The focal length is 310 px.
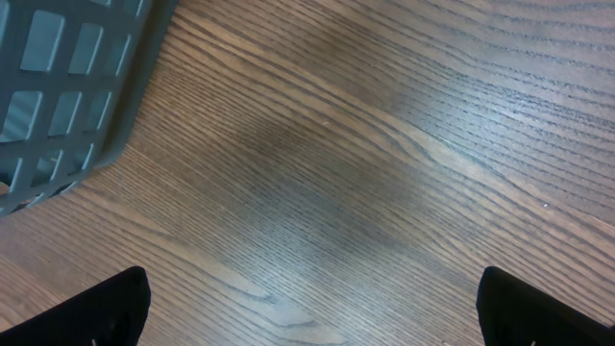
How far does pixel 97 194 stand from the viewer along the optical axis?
261mm

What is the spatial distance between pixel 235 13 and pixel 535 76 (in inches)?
7.50

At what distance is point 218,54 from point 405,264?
7.70 inches

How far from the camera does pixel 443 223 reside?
20.6cm

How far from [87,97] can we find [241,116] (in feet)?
0.295

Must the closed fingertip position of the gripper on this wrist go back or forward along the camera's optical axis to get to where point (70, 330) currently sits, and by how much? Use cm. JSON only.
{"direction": "back", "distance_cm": 3.0}

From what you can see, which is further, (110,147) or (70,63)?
(110,147)

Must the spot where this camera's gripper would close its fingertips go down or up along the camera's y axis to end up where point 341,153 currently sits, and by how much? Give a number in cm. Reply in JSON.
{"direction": "up", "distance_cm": 4.8}

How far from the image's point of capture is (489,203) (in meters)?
0.198

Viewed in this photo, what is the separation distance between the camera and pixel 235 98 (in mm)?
220

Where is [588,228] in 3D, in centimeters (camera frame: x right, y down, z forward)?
(17.0, 3.3, 18.9)

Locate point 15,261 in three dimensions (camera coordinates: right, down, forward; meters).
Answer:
(-0.282, 0.085, 0.297)

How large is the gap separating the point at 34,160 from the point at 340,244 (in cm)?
18.5

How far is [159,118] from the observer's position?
235 millimetres

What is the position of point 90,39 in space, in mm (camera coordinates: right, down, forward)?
(-116, -71, 164)

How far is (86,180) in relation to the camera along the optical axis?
261 millimetres

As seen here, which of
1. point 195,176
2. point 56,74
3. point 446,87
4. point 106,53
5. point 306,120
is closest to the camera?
point 56,74

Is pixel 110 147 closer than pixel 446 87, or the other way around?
pixel 446 87

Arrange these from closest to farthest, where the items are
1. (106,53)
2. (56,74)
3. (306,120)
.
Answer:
1. (56,74)
2. (106,53)
3. (306,120)

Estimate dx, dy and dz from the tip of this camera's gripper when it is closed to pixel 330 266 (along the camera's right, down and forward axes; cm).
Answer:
(1.6, 3.4, 13.3)

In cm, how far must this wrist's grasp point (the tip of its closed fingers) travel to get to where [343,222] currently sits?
12.7

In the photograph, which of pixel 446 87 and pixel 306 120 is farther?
pixel 306 120

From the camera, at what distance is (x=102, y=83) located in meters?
0.175

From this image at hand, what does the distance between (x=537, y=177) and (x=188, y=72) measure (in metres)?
0.241

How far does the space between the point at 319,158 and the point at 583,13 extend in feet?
0.555

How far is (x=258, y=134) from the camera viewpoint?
221mm

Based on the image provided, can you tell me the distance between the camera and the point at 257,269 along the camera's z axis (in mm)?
242
